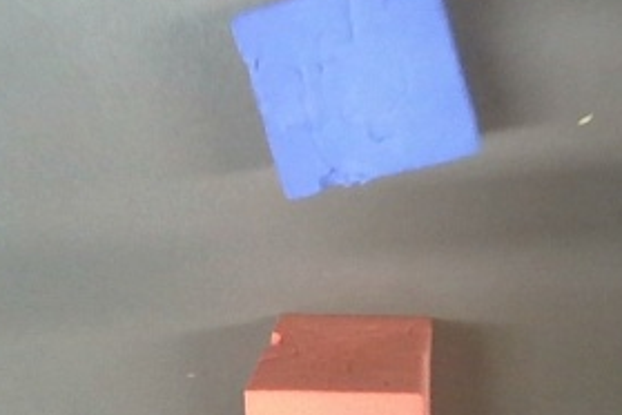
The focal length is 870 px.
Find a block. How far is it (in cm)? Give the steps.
Position in the image: (357, 76)
Endpoints: (258, 109), (456, 54)
Apparent size = √((456 - 258)² + (109 - 54)²) = 205 px
Physical size ≈ 6.1 cm
Distance = focal length × physical size / apparent size = 870 × 6.1 / 205 = 25.9 cm
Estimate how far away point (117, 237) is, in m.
0.333
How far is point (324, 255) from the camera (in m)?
0.331
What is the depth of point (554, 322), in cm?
33.3
